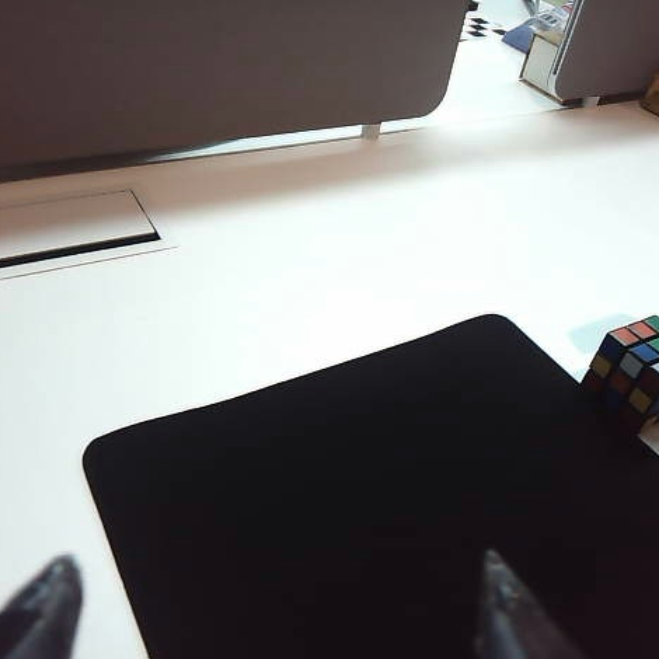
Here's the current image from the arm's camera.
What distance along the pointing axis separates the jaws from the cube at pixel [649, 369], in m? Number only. 0.323
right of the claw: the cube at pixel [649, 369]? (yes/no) yes
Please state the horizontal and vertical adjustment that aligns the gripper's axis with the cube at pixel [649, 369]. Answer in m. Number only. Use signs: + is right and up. (0.229, -0.170)
